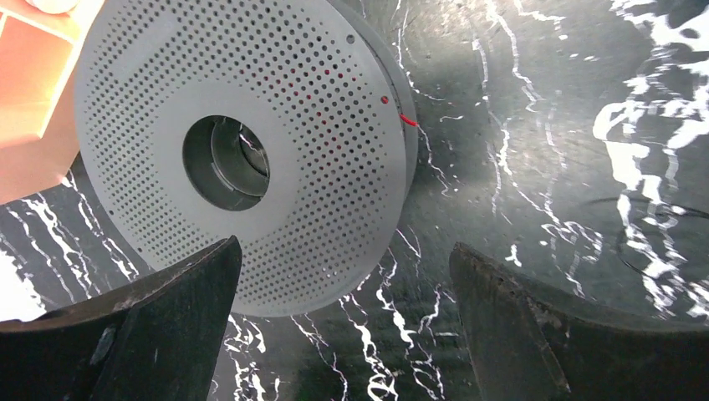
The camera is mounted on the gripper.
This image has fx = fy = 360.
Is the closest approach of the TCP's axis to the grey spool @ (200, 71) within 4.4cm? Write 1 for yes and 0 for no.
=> 0
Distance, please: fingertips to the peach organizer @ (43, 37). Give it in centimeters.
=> It measures 23.9cm.
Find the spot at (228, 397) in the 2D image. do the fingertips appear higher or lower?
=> In the 2D image, the fingertips appear higher than the spot at (228, 397).
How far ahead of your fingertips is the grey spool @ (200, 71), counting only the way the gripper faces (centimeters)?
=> 8.4cm along the approach axis.
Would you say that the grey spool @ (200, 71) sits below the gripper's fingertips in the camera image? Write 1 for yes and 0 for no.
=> 0.
